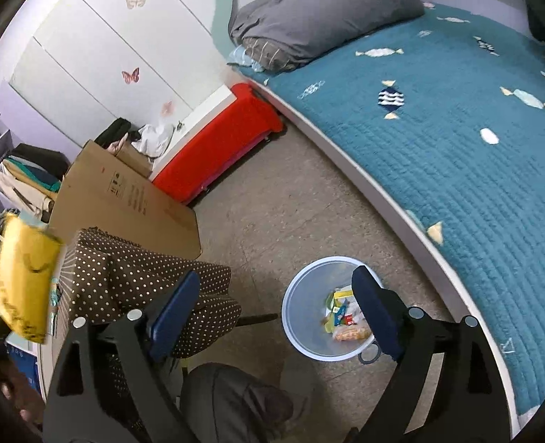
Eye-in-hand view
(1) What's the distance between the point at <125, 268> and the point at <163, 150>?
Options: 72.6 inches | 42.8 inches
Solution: 42.8 inches
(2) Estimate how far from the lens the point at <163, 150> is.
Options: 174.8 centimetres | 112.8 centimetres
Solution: 112.8 centimetres
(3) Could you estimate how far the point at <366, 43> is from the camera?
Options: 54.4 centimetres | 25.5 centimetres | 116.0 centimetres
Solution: 54.4 centimetres
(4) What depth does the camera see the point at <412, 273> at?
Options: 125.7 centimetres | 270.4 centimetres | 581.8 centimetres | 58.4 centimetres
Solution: 58.4 centimetres
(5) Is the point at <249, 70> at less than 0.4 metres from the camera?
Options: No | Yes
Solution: No
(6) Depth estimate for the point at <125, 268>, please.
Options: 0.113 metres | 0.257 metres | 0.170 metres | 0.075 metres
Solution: 0.257 metres
